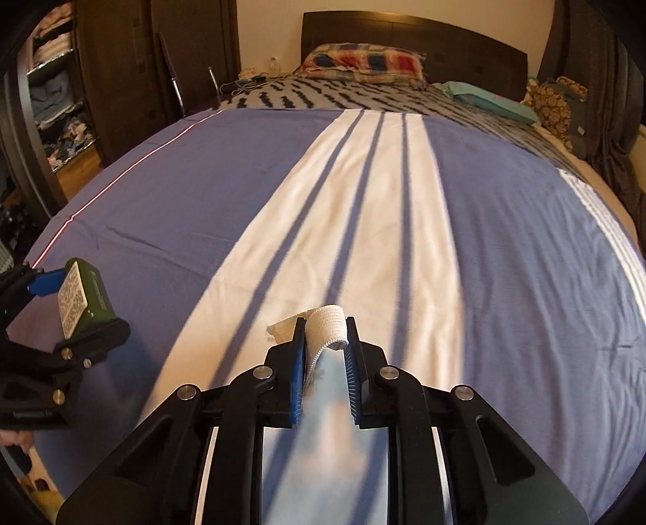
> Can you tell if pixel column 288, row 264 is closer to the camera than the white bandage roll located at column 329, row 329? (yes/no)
No.
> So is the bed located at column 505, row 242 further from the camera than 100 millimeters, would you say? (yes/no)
Yes.
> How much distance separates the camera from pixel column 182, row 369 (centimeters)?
Somewhere near 14.3 centimeters.
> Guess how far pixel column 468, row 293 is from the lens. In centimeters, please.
About 17.6 centimeters.
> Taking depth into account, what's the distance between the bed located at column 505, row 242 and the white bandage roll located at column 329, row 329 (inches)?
Looks like 9.2 inches.
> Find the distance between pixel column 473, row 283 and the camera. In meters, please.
I'd estimate 0.182 meters.
